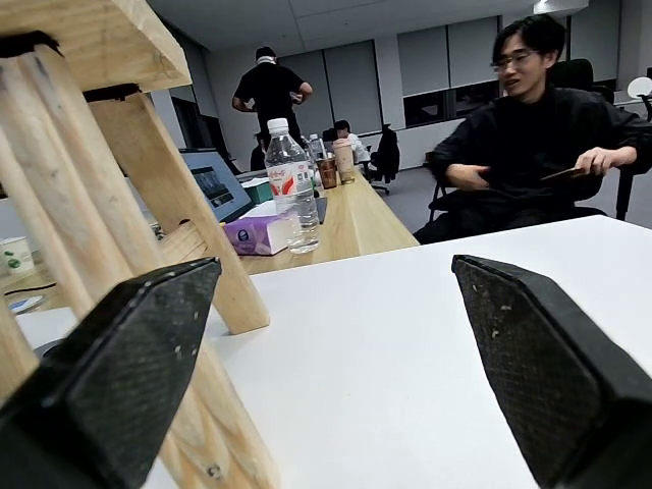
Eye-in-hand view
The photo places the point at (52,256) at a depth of 11.9 cm.
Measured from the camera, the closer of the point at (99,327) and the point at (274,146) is the point at (99,327).
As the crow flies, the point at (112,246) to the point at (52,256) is 2.0 cm.
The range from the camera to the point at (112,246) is 13.2 cm.
